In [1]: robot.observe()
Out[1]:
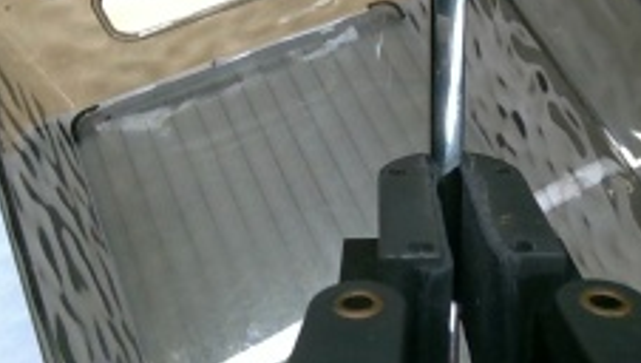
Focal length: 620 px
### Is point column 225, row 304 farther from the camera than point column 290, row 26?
No

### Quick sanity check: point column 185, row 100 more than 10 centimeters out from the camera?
Yes

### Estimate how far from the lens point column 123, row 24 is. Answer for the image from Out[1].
22.9 centimeters

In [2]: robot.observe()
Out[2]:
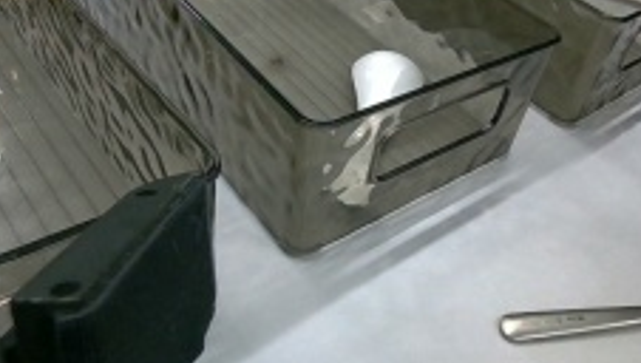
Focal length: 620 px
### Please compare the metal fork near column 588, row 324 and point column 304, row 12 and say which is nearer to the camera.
The metal fork near column 588, row 324

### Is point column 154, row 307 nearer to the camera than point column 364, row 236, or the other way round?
Point column 154, row 307

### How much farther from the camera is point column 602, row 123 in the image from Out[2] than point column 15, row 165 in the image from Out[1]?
19.7 centimeters

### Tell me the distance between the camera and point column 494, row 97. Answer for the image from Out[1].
21.9 centimeters

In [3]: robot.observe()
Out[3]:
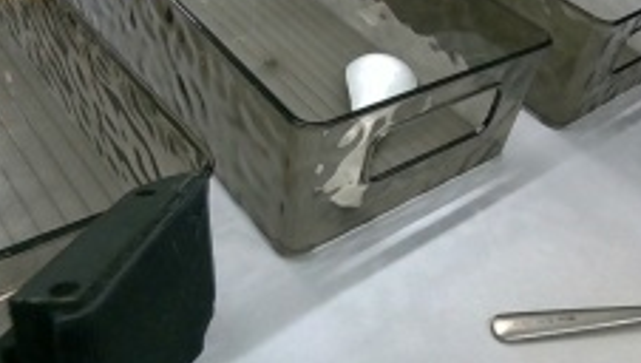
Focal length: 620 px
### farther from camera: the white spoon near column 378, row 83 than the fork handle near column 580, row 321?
Yes

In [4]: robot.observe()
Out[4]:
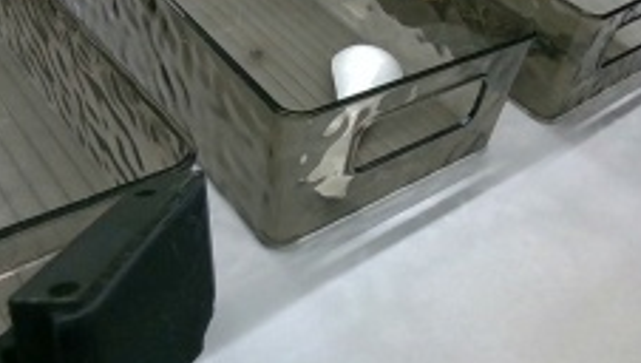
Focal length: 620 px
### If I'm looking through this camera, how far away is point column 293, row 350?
24.0 centimeters

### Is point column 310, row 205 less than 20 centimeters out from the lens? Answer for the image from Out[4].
No

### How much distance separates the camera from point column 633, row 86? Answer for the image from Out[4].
41.8 centimeters

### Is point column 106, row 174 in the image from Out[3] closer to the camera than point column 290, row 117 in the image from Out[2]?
No

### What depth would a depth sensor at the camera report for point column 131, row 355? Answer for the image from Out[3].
7.3 centimeters

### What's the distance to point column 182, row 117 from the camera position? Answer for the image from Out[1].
25.6 centimeters

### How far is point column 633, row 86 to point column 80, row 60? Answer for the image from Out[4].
35.9 centimeters

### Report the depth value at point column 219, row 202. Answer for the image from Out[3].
29.4 centimeters

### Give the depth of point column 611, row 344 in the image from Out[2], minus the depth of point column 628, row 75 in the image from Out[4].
-16.2 centimeters

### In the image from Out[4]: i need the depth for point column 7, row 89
32.0 centimeters

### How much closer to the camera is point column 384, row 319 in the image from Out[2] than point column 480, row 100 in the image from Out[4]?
4.2 centimeters

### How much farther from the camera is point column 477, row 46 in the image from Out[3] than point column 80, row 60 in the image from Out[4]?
8.0 centimeters

